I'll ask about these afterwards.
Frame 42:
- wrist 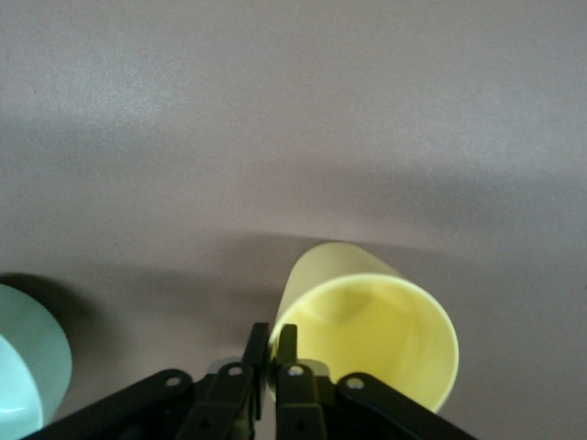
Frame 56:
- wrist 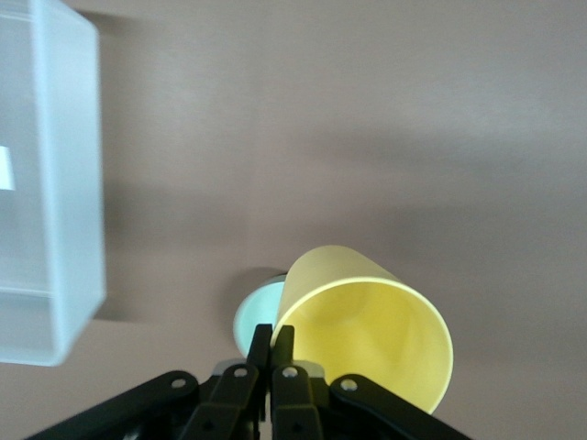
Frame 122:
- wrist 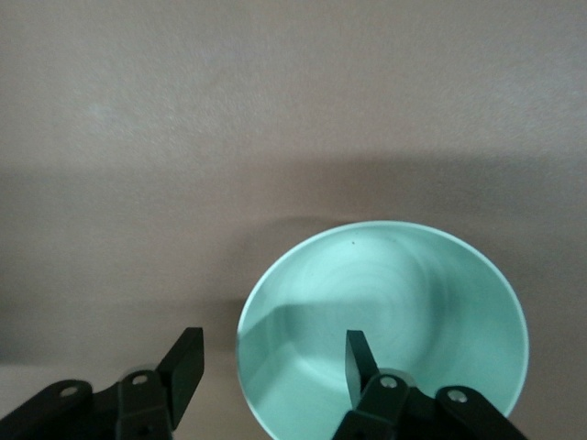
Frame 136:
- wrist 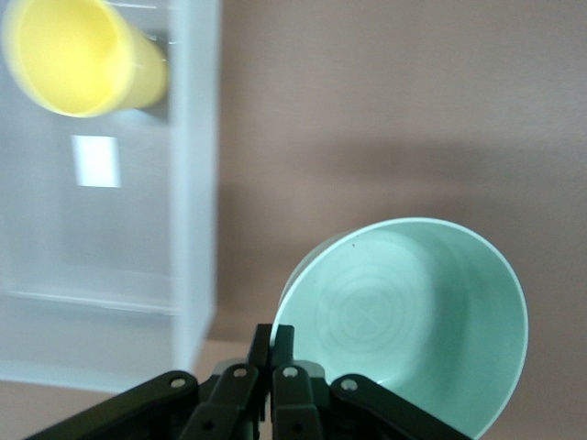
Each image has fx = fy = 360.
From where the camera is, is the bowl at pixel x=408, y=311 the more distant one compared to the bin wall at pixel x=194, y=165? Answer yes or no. No.
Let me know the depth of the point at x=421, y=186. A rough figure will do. Approx. 12 inches.
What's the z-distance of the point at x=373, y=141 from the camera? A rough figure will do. Approx. 12 inches.
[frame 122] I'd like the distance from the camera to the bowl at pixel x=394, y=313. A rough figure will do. Approx. 7 inches.
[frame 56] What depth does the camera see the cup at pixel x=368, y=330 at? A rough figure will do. Approx. 9 inches.
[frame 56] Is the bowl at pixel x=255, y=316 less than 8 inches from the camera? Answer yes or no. No.
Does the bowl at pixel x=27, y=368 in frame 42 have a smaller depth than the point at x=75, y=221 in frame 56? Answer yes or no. Yes.
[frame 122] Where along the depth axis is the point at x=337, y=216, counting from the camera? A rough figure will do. Approx. 7 inches.
